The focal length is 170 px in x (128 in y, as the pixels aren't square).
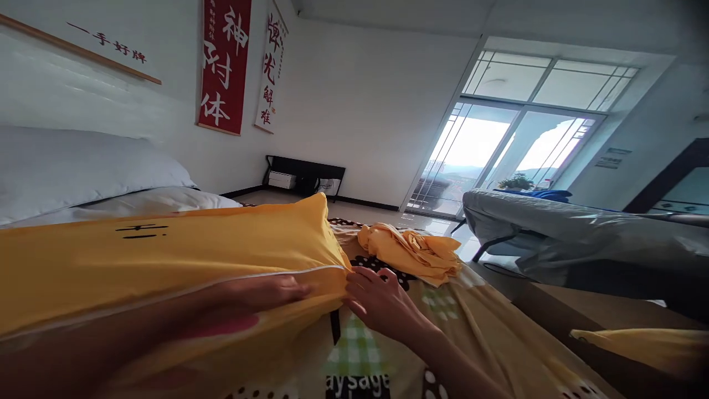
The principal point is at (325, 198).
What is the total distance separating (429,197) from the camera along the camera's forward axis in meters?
3.12

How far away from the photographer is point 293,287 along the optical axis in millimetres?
248

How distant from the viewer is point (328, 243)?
395 millimetres

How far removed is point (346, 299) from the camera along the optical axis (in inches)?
11.23

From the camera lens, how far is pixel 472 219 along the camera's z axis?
1.57 m

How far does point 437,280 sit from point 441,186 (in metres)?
2.94

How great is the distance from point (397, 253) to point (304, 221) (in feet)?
1.39

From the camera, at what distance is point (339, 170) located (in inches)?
99.07

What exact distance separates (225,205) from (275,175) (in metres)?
1.81

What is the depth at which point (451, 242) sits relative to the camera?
0.68m

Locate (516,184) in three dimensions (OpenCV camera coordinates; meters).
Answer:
(1.944, -0.193, 1.751)

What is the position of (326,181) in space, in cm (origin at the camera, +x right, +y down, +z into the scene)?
(0.4, -33.7, 254.8)

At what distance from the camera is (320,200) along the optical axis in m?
0.51

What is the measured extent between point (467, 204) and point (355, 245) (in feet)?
4.55

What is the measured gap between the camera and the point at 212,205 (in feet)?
2.63

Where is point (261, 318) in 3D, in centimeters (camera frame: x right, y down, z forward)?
(-8.3, 20.5, 22.2)

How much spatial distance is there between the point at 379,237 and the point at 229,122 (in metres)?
1.83
